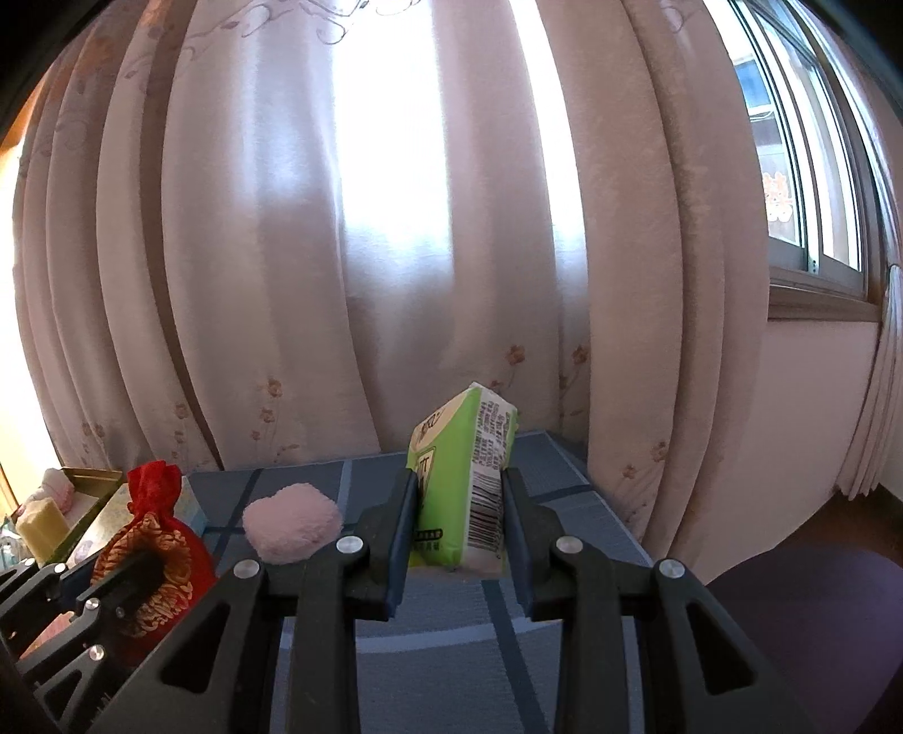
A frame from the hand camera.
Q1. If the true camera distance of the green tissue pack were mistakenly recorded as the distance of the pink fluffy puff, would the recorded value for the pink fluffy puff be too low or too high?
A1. too low

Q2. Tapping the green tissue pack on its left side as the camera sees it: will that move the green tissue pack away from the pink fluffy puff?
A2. yes

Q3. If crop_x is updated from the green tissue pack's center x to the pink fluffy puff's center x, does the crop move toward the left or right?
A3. left

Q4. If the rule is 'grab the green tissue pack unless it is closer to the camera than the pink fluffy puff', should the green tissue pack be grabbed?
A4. no

